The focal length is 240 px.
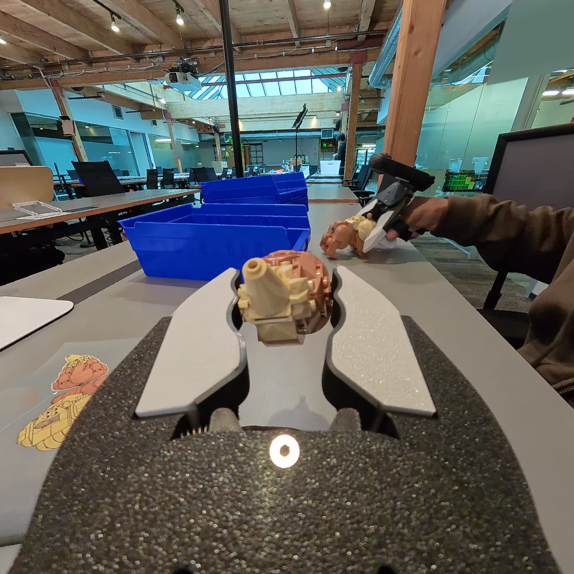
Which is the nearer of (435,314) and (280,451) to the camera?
(280,451)

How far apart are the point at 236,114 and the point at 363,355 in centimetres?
169.1

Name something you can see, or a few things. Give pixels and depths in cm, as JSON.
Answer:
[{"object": "blue plastic bin", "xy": [217, 245], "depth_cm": 37.9}, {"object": "grey table", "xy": [472, 347], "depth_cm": 26.4}]

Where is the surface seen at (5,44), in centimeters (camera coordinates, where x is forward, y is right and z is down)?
(469.9, -549.2, -473.4)

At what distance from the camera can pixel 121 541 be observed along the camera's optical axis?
0.039 metres

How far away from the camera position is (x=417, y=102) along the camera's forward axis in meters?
1.390

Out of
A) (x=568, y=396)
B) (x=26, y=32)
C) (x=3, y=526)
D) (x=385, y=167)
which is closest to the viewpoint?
(x=3, y=526)

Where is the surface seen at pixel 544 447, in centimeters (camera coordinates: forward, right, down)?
(17.0, 18.1, 11.3)

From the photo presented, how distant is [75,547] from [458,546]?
6.1 cm

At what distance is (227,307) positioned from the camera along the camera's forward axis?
0.097 m

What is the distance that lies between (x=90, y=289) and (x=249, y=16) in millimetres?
5964

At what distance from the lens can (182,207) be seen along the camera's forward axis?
0.543 metres

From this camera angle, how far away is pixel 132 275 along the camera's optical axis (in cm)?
45.4

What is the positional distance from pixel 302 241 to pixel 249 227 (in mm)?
133

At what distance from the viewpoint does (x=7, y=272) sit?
1.556 m

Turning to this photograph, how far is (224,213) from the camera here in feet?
1.859

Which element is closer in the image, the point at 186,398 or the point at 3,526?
the point at 186,398

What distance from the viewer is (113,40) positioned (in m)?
4.587
